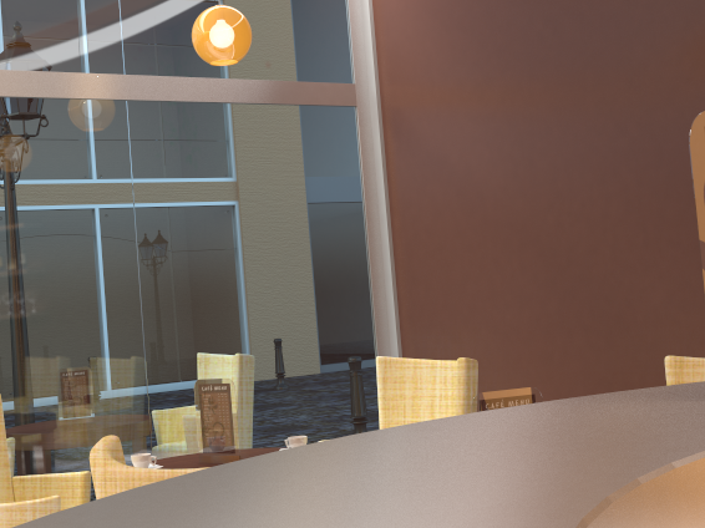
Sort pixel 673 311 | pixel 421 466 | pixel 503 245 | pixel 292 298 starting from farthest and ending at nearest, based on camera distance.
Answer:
1. pixel 292 298
2. pixel 503 245
3. pixel 673 311
4. pixel 421 466

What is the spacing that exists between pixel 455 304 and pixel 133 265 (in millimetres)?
1856

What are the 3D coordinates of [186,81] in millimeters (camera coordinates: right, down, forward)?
(-960, -1053, 6314)

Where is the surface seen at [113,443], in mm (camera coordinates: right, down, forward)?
(-537, 405, 2472)

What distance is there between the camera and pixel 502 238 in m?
6.06

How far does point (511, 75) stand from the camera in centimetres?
593

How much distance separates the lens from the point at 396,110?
6824 mm

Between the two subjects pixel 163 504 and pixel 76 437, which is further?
pixel 76 437

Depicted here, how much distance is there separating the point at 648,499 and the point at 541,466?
129mm

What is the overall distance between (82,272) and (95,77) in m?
1.08

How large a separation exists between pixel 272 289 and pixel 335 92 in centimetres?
132

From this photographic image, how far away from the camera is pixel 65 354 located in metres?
5.82

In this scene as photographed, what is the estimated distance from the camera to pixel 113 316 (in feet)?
19.6

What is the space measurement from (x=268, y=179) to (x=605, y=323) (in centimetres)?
222

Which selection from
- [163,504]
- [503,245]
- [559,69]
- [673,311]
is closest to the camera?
[163,504]

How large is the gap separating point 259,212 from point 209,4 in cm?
126

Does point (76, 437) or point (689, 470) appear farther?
point (76, 437)

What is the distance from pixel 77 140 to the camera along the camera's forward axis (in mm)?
5941

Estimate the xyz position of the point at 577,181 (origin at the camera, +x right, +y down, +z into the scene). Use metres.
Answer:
(1.12, -0.41, 5.55)

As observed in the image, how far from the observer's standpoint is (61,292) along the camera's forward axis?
19.1 ft

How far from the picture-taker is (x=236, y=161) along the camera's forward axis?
6467mm

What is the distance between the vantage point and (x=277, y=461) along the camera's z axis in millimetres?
1301
